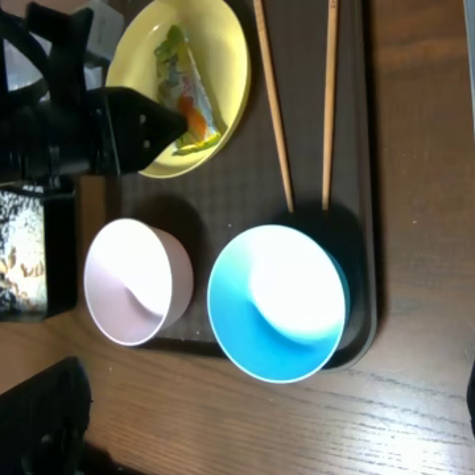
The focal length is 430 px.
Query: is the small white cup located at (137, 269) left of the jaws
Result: Yes
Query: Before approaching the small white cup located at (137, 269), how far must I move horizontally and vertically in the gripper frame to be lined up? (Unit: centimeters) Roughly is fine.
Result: Left by 14 cm, down by 15 cm
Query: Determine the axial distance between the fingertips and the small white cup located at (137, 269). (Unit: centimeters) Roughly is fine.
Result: 32 cm
